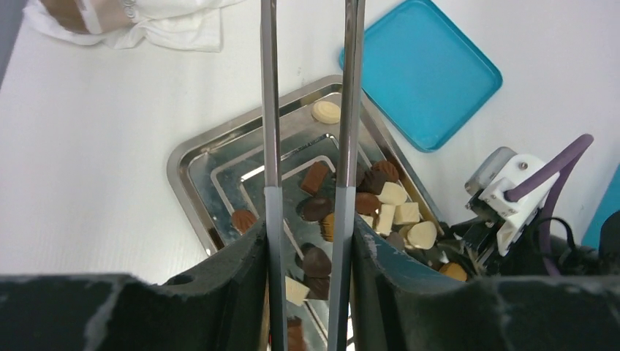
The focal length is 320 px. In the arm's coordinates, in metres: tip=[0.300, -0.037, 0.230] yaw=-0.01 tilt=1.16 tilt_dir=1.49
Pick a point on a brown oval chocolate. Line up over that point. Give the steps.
Brown oval chocolate: at (384, 166)
Where the gripper would land: (310, 216)
Gap right in the picture: about 0.120 m
Gap up in the picture: about 0.092 m
Picture right, in the arm's axes = (cos(yaw), sin(yaw)) = (cos(-0.01), sin(-0.01)) = (1.000, -0.010)
Picture up, in the arm's axes = (-sin(yaw), cos(yaw)) = (0.010, 1.000)
Move = gap right * picture right + gap up * picture up = 0.120 * (1.000, -0.010) + 0.092 * (0.010, 1.000) = (0.121, 0.091) m
Target = tip + move = (0.300, -0.037) + (0.121, 0.091) = (0.421, 0.054) m
Length of the move = sqrt(0.121^2 + 0.091^2) = 0.151 m
Lined up already (within 0.02 m)? 0.151 >= 0.02, so no
